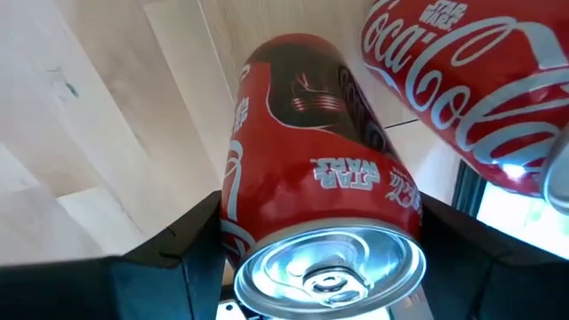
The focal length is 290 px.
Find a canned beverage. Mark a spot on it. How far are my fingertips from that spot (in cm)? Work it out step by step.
Where the fingertips would meet: at (311, 209), depth ≈ 10.9 cm
Canned beverage: at (321, 200), depth ≈ 7.1 cm
Ahead = object depth - fingertip depth = 7.1 - 10.9 = -3.8 cm
Right of the fingertips ≈ -0.1 cm
Down from the fingertips ≈ -0.9 cm
Distance = √(ahead² + right² + down²) = √((-3.8)² + (-0.1)² + (-0.9)²) = 3.9 cm
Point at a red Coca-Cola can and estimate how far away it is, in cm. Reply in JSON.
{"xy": [467, 57], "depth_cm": 8.8}
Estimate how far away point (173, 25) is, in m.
0.190
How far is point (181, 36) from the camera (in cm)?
19.4
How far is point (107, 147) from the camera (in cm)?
23.2
